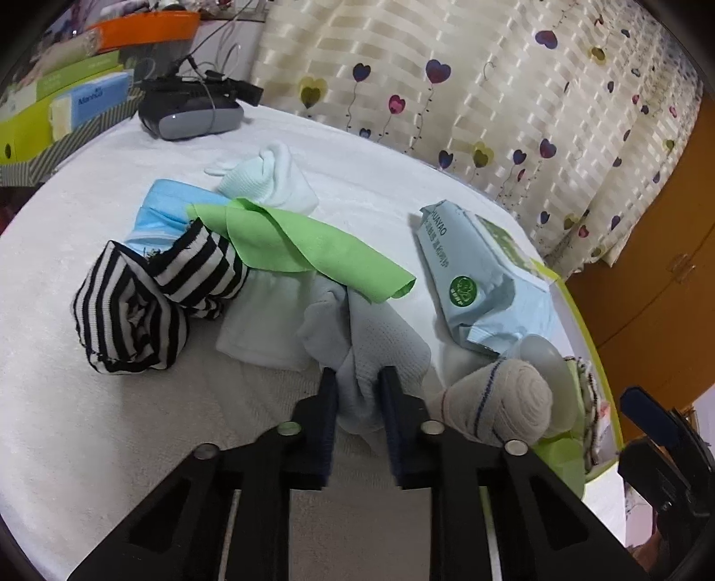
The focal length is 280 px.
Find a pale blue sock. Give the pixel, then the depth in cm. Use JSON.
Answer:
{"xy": [389, 344], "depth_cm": 11.7}

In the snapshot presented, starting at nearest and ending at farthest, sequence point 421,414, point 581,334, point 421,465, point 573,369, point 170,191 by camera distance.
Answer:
point 421,465 → point 421,414 → point 170,191 → point 573,369 → point 581,334

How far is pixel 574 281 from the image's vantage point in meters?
0.860

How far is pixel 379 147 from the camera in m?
0.416

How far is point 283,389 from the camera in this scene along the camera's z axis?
135 mm

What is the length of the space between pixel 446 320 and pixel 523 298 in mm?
68

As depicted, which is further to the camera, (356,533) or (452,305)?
(452,305)

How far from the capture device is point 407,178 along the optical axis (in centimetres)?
37.5

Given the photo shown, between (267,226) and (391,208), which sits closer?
(267,226)

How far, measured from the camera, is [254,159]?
0.151 m

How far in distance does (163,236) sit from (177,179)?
0.343 feet

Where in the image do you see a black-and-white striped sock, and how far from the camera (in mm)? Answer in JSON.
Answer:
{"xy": [134, 313], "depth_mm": 94}

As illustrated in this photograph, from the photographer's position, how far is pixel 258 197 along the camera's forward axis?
0.501 feet

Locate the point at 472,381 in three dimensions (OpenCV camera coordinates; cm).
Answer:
(5.0, 3.4, 10.9)

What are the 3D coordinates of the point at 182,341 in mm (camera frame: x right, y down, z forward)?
(-88, 19, 118)

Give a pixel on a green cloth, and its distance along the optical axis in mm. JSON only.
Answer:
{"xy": [313, 246], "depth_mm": 120}

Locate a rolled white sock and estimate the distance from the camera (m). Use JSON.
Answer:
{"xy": [505, 402], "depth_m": 0.091}

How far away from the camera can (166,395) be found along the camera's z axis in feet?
0.348

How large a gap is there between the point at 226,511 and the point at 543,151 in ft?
3.221

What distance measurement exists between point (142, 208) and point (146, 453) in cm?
15.0

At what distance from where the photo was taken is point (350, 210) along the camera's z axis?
260 mm
